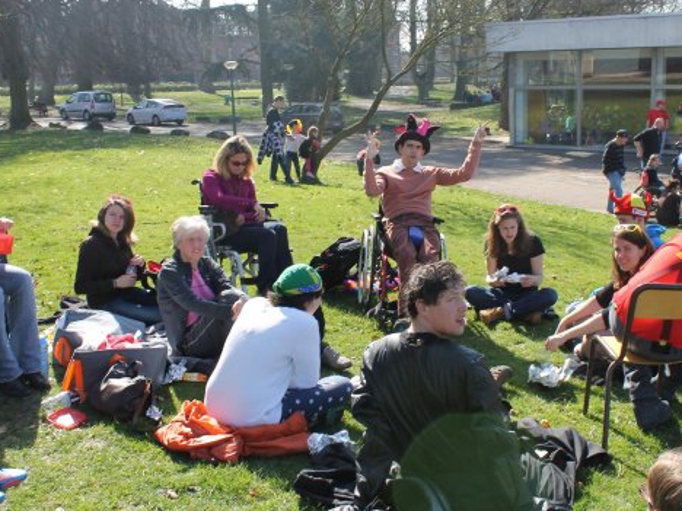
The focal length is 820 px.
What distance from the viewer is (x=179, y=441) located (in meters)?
4.69

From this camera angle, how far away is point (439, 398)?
3.62 meters

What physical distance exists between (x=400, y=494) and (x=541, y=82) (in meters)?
25.7

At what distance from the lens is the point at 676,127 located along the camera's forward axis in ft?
82.0

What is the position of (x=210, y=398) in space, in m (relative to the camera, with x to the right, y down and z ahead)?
(-0.76, 0.83, 4.81)

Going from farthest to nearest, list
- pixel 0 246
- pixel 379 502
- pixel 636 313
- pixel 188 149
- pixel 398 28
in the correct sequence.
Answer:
pixel 188 149, pixel 398 28, pixel 0 246, pixel 636 313, pixel 379 502

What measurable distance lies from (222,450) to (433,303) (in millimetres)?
1731

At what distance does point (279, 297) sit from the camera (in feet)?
16.0

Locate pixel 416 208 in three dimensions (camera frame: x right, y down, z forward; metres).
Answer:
(0.67, -0.42, 7.30)

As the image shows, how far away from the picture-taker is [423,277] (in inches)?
141

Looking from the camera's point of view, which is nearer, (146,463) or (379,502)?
(379,502)

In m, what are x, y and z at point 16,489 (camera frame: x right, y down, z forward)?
(-1.69, 1.22, 4.33)

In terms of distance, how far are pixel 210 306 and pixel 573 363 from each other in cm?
264

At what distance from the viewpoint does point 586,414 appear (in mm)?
5223

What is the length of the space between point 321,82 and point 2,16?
24.1 m

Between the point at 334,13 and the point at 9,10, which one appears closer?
the point at 334,13

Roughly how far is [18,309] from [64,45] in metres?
25.8

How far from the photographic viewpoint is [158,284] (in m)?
6.08

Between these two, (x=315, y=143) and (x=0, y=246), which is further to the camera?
(x=315, y=143)

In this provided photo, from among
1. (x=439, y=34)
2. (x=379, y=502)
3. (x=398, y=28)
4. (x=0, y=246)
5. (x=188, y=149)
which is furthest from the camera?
(x=188, y=149)

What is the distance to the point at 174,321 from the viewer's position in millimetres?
6114

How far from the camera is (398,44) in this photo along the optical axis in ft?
76.6

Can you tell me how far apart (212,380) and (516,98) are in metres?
25.0
